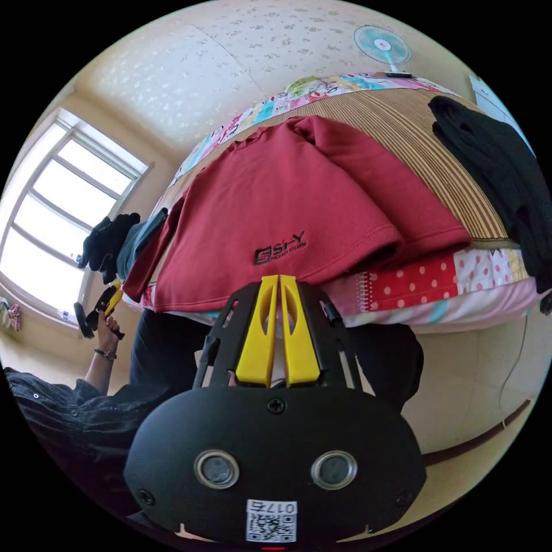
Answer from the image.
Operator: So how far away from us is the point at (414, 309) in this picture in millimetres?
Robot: roughly 125 mm
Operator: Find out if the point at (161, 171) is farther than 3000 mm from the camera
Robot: no
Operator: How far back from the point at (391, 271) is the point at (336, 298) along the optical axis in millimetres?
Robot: roughly 28 mm
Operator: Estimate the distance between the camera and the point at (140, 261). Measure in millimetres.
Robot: roughly 427 mm
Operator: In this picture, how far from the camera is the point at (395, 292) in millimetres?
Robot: roughly 130 mm
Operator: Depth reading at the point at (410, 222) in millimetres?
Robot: roughly 125 mm
